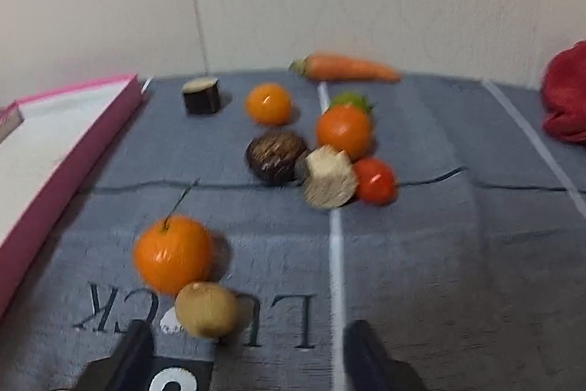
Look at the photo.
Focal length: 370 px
[request] In an unmirrored copy of the camera image, which side of the carrot would the kiwi appear on: right or left?
A: right
B: left
[reply] B
[request] Spin the picture half a turn in its own plane. Which side of the small red tomato at column 375, row 181 is the kiwi on then, left or right?
A: left
B: right
[reply] B
[request] Tapping the large orange at column 172, row 255 on its right edge sends it which way, away from the centre or toward the centre of the image?
A: away from the centre
B: toward the centre
[reply] A
[request] To touch the carrot, would the camera have to travel farther than the large orange at column 172, row 255 is from it?
A: yes
B: no
[reply] A
[request] If this photo were turned upside down, would the carrot show up to the right or left of the large orange at column 172, row 255?
A: left
B: right
[reply] A
[request] If both were identical tools, which would look larger to this wrist camera, the dark brown fruit at column 276, row 158 or the kiwi?
A: the kiwi
B: the dark brown fruit
[reply] A
